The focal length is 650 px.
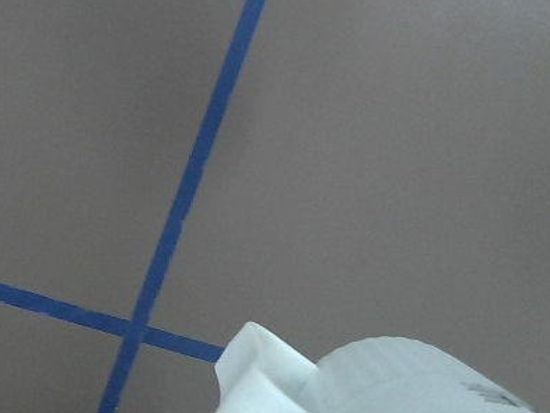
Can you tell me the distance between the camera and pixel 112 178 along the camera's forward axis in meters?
0.35

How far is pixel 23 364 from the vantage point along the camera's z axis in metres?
0.35

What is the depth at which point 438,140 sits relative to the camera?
1.248ft

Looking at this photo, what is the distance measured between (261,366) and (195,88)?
8.76 inches

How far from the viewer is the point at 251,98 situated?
1.176 ft

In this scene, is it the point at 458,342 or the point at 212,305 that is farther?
the point at 458,342

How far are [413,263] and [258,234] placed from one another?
9.5 cm

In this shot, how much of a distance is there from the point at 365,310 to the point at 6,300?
0.661 feet

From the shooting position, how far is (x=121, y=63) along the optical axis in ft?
1.13

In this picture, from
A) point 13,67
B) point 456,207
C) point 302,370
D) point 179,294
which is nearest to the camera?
point 302,370

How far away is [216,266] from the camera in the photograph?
364 mm

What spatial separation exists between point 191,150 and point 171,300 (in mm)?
84

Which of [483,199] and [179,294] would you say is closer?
[179,294]

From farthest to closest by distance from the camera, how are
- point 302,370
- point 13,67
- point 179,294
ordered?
point 179,294 → point 13,67 → point 302,370

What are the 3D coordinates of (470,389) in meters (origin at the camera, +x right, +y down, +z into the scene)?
(0.048, 0.045, 0.160)

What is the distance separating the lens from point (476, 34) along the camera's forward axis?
378 millimetres

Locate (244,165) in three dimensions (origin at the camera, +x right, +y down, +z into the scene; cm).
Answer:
(-1.7, -2.3, 36.1)

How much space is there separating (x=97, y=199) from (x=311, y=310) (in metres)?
0.14

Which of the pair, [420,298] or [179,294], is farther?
[420,298]

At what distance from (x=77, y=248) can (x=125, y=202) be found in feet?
0.12

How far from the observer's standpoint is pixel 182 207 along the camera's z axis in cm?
35.7

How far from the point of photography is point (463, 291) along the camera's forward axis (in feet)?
1.29

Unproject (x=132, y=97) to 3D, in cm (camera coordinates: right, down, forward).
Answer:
(-7.6, -5.8, 34.7)
